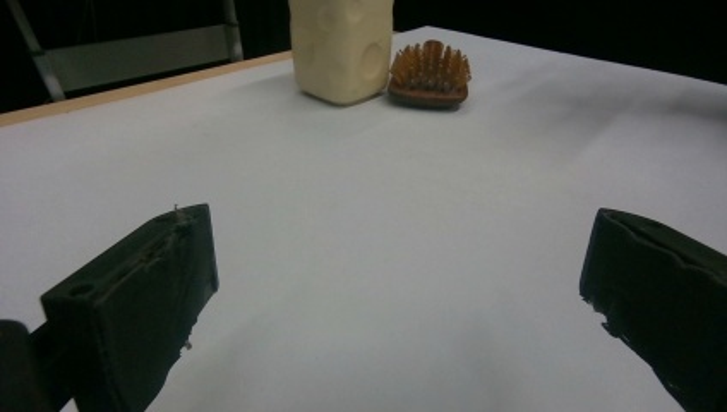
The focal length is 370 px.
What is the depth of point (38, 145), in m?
0.296
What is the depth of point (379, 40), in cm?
36.3
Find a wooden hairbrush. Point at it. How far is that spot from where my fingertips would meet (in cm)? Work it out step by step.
Where the fingertips would meet: at (395, 231), depth ≈ 11.4 cm
Wooden hairbrush: at (431, 67), depth ≈ 39.3 cm
Forward = object depth - fingertip depth = 39.3 - 11.4 = 27.9 cm
Right of the fingertips ≈ 6.2 cm
Down from the fingertips ≈ -15.4 cm
Distance = √(forward² + right² + down²) = √(27.9² + 6.2² + (-15.4)²) = 32.5 cm
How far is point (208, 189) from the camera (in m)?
0.254
